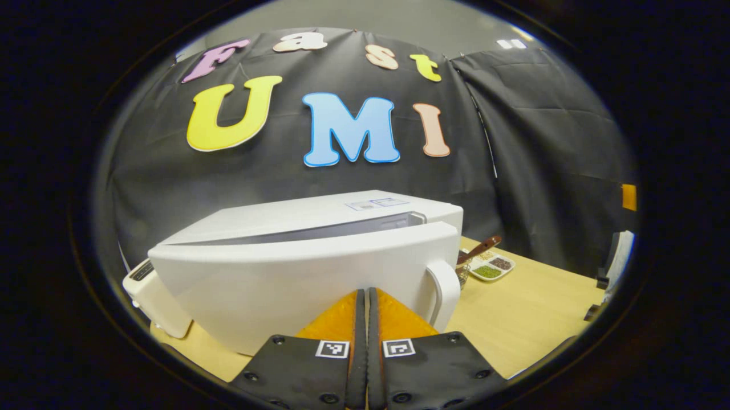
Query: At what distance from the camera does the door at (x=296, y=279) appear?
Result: 12.1 cm
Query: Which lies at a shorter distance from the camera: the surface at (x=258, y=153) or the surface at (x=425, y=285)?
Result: The surface at (x=425, y=285)
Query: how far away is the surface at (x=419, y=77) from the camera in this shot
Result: 72.0 cm
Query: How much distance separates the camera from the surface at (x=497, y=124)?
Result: 76.9 cm
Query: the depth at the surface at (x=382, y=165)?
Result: 63.4 cm
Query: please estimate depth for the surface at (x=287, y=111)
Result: 49.0 cm
